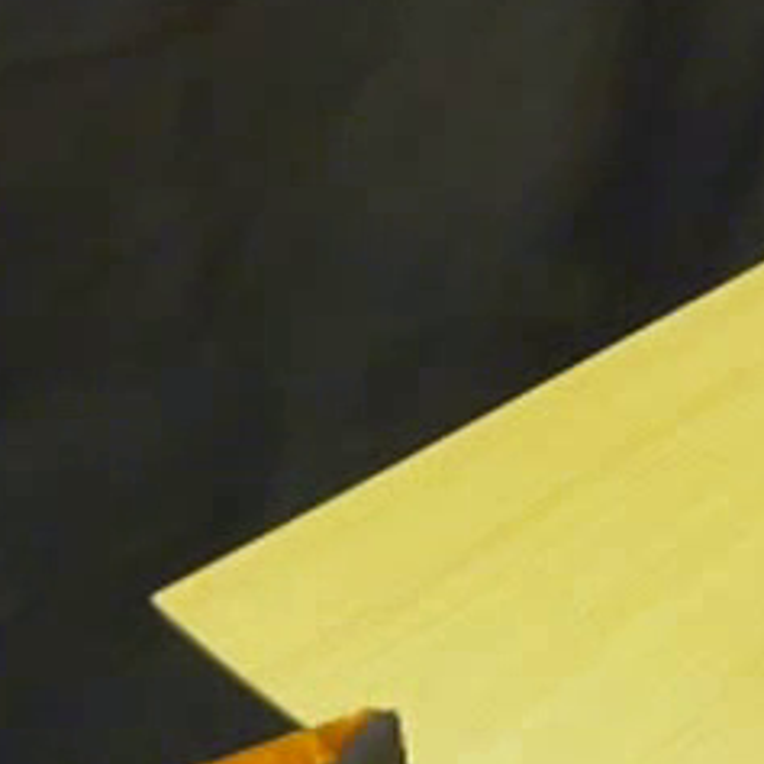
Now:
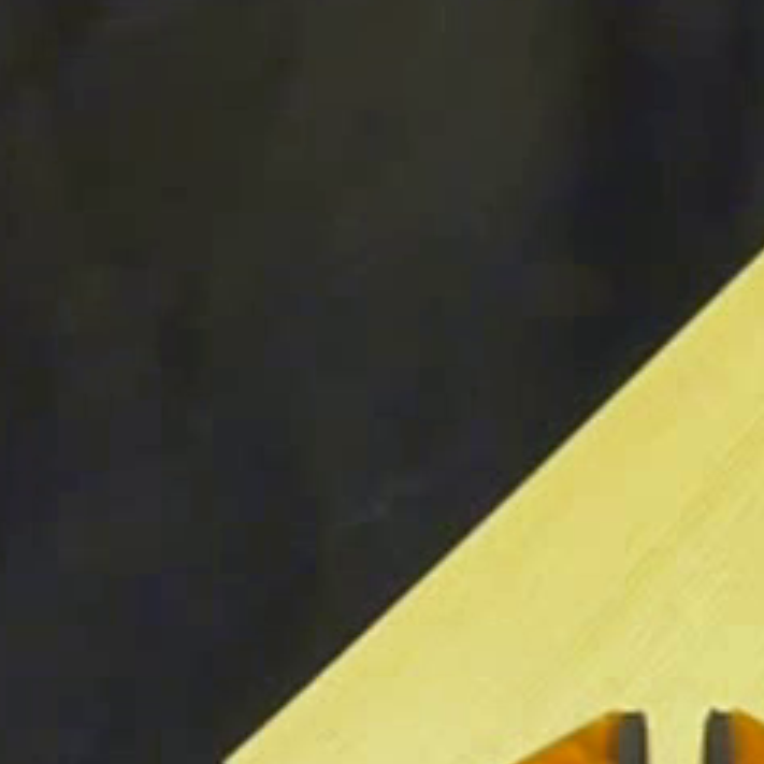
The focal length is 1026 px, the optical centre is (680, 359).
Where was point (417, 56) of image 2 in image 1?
[479, 70]
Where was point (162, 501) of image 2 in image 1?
[173, 387]
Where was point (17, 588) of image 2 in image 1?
[32, 430]
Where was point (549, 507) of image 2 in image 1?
[492, 435]
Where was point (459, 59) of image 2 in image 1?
[512, 80]
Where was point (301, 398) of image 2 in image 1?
[310, 330]
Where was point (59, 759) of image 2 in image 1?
[14, 592]
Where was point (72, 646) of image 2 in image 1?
[60, 493]
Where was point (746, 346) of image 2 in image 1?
[683, 350]
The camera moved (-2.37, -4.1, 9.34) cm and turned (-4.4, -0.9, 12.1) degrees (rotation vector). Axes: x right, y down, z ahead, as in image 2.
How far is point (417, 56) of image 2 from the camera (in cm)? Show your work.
Match in image 1: (479, 70)
Lens distortion: too large to triangulate
Estimated depth ≈ 47.9 cm
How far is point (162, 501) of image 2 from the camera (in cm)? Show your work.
Match in image 1: (173, 387)
Lens distortion: too large to triangulate
Estimated depth ≈ 44.6 cm
